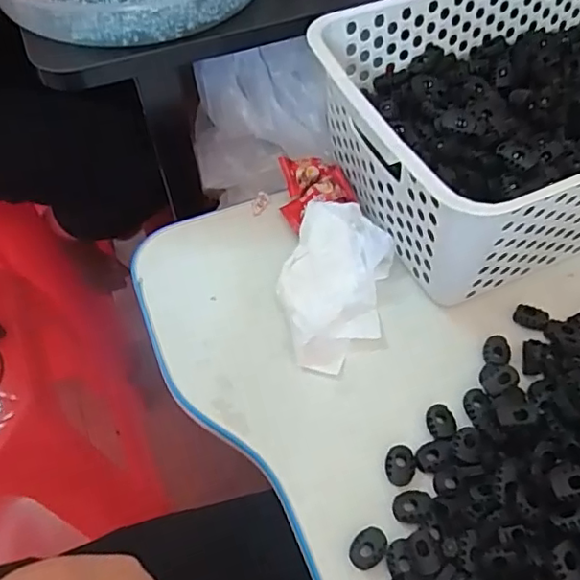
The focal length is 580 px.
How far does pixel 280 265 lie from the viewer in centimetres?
42.1

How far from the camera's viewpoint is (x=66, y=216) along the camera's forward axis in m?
0.837

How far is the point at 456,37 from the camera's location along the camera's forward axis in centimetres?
47.8

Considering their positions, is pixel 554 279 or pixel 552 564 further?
pixel 554 279

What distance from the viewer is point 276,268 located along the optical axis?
0.420 metres

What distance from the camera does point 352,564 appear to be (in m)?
0.303

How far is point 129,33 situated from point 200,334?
0.216 metres

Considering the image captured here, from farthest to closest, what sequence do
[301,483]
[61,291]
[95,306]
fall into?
[95,306] → [61,291] → [301,483]

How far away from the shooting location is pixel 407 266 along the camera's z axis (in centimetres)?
41.8

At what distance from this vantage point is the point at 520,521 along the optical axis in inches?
11.16

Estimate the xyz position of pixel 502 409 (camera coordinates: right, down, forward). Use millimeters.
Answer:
(124, 70, 331)

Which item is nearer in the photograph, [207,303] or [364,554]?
[364,554]

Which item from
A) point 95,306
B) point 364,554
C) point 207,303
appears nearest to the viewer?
point 364,554

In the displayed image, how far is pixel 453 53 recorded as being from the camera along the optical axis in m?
0.481

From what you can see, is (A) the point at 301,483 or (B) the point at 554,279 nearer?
(A) the point at 301,483

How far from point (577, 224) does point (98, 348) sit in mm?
815

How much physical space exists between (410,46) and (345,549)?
1.210 ft

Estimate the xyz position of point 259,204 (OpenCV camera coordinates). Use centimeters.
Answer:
(-2.4, -6.8, 47.1)

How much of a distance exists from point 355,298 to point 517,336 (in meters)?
0.113

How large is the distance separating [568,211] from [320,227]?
16.1 cm

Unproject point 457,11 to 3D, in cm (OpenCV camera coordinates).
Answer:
(13.2, -21.7, 46.2)

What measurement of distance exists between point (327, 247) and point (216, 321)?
0.093 m

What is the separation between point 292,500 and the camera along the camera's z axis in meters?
0.330
